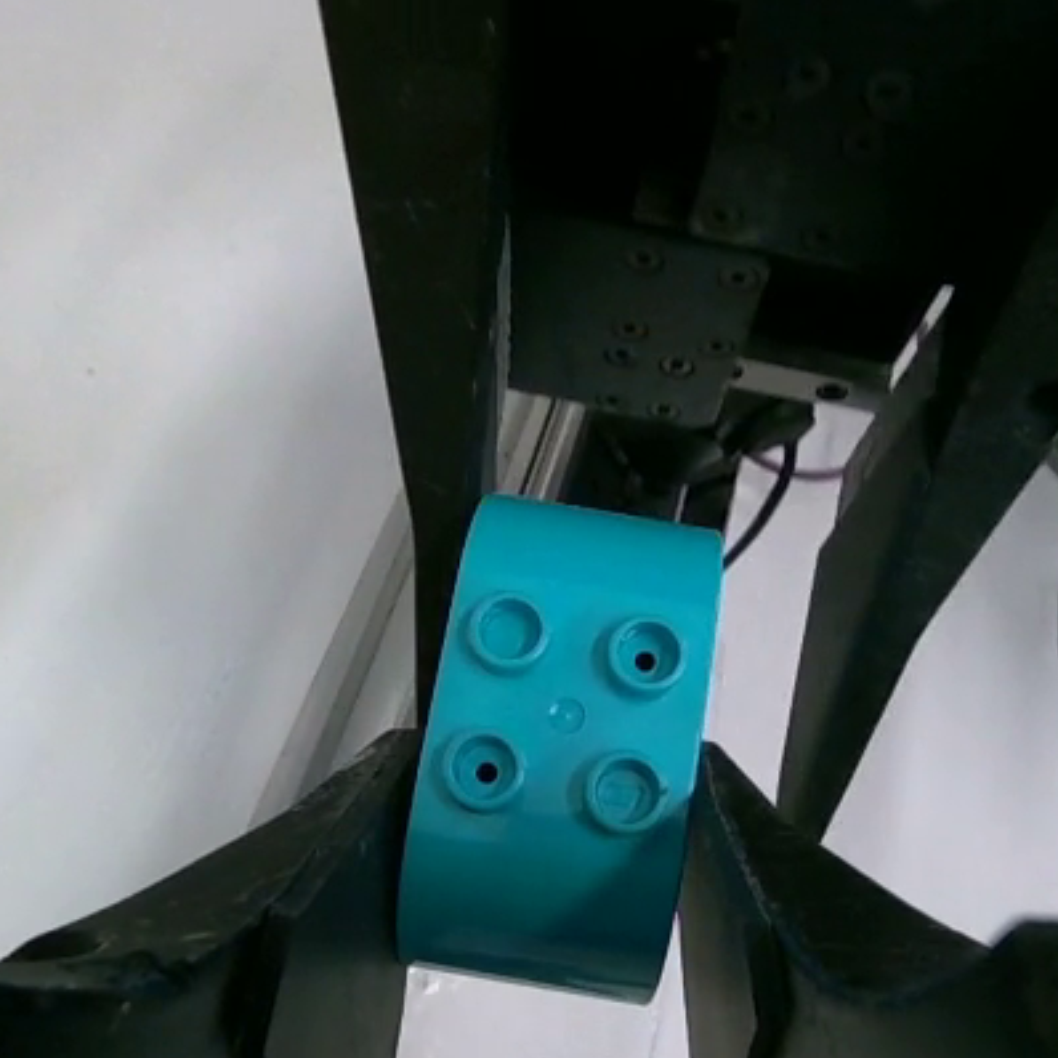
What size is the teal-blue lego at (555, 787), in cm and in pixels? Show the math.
True size ≈ 5.9 cm
Edge pixels: (523, 980), (601, 513)
Apparent size = √((601 − 523)² + (980 − 513)²) = 473 px
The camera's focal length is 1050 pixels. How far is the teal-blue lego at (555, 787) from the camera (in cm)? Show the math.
Depth = focal length × true size / apparent size = 1050 × 5.9 / 473 = 13.1 cm
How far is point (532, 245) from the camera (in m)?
0.16
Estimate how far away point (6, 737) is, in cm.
36.1
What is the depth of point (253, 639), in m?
0.43
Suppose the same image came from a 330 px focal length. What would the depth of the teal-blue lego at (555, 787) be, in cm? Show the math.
Depth = focal length × true size / apparent size = 330 × 5.9 / 473 = 4.1 cm
